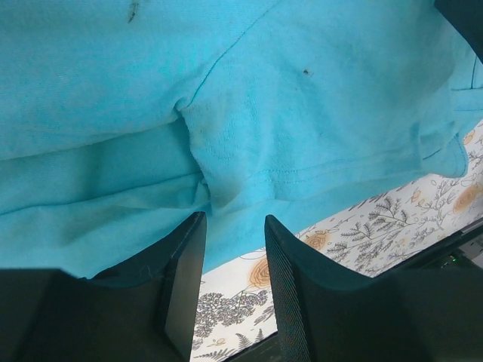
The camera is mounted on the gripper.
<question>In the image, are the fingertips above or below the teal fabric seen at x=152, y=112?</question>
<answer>The fingertips appear below the teal fabric seen at x=152, y=112 in the image.</answer>
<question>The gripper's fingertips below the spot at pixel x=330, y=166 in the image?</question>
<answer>Yes.</answer>
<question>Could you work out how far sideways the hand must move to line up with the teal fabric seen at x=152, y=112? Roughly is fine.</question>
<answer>Roughly 0.03 m to the left.</answer>
